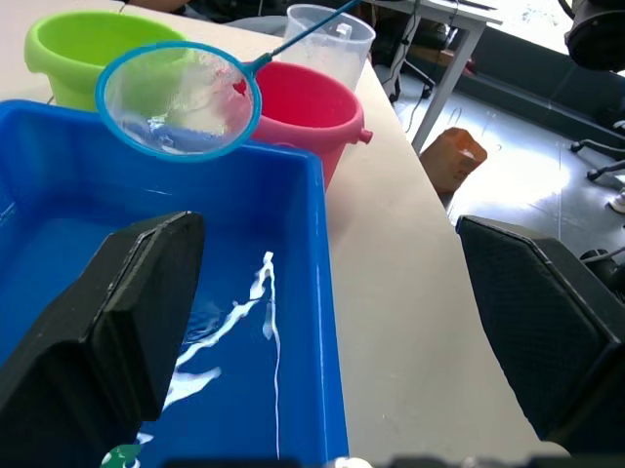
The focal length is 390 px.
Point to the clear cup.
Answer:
(330, 34)

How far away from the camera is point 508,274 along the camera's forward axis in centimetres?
7.6

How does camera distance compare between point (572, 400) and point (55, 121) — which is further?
point (55, 121)

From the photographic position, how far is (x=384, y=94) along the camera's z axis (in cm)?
53.0

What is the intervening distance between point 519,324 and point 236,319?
15.6 cm

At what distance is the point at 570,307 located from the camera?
0.061 meters

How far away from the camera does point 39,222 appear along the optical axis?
0.231 metres

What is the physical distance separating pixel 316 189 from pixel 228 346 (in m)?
0.094

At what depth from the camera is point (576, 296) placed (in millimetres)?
61

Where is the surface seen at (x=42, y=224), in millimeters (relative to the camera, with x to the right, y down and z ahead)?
(-164, -6, 232)

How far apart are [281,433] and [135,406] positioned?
0.120m

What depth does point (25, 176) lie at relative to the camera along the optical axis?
0.222 m

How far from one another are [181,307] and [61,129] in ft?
0.625

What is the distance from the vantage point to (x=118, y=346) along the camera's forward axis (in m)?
0.058

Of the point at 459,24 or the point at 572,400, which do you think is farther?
the point at 459,24

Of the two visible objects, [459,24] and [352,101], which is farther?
[459,24]

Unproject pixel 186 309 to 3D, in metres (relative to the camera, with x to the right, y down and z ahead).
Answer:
(-0.028, 0.017, 0.085)

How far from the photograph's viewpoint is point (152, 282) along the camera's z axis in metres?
0.065
